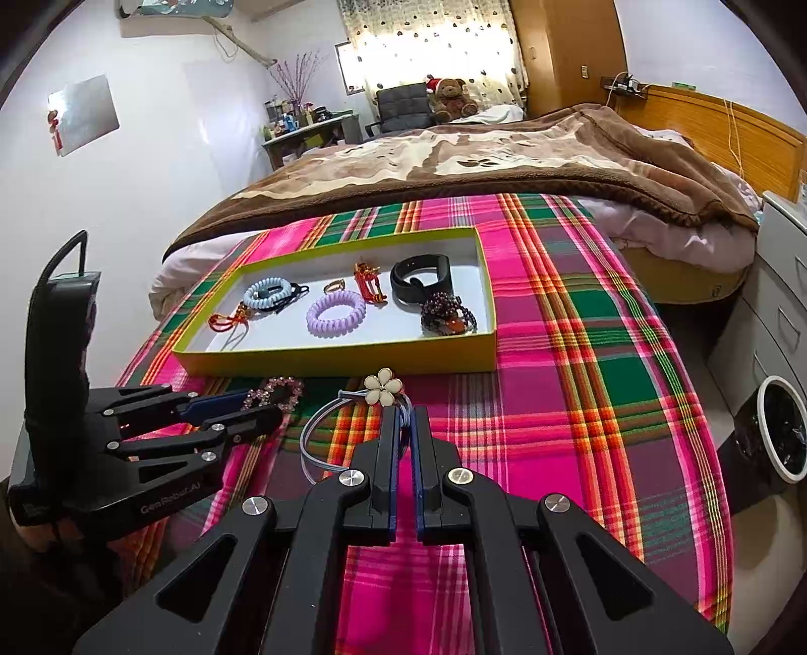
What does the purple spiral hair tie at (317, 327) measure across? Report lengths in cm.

5.3 centimeters

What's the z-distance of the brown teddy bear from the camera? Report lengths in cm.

191.1 centimeters

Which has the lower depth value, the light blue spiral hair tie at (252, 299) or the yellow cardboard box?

The yellow cardboard box

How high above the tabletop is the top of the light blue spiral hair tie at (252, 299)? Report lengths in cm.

1.8 centimeters

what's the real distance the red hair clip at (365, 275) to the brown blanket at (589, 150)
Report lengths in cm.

117.9 centimeters

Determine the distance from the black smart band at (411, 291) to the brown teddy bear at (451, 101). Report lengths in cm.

251.6 centimeters

